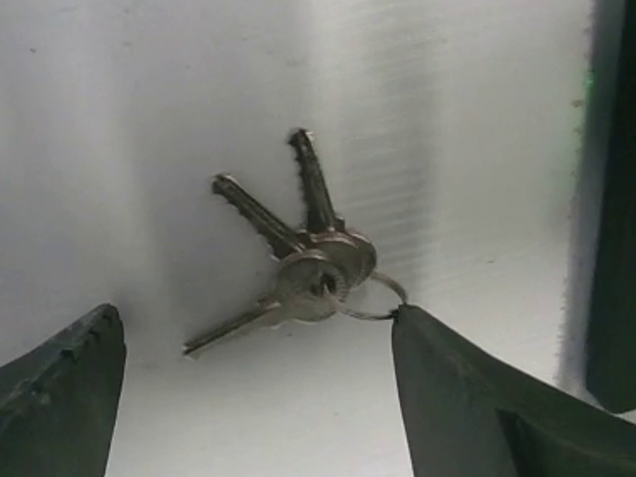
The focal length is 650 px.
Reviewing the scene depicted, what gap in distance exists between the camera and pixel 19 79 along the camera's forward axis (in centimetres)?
11.8

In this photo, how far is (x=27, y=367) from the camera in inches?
3.98

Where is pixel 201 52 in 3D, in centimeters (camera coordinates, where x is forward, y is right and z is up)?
(12.5, -2.3, 3.6)

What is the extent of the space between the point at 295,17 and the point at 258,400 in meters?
0.098

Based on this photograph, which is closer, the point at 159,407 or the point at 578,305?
the point at 159,407

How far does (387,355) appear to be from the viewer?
0.578 feet

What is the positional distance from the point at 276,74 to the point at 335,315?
0.063 metres

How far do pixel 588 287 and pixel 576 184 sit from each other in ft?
0.130

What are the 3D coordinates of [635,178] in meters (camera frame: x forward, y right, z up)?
(0.166, 0.078, 0.015)

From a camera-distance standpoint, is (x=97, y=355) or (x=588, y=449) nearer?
(x=588, y=449)

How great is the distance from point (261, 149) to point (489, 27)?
2.12 inches

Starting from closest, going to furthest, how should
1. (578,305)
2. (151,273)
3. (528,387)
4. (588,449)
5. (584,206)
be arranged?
1. (588,449)
2. (528,387)
3. (151,273)
4. (584,206)
5. (578,305)

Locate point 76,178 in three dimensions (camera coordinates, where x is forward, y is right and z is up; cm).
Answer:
(12.9, -4.9, 1.2)

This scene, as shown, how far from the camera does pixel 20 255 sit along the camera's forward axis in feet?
0.439

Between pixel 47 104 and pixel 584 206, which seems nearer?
pixel 47 104

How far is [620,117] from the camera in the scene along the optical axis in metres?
0.163

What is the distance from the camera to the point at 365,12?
13.0 cm

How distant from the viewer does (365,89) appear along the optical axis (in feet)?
0.452

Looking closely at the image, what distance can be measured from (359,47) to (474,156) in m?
0.040

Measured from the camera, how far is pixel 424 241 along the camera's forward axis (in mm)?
161

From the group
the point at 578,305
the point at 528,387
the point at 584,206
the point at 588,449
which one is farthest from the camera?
the point at 578,305

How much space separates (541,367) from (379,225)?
77 mm

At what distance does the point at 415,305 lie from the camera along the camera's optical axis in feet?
0.558
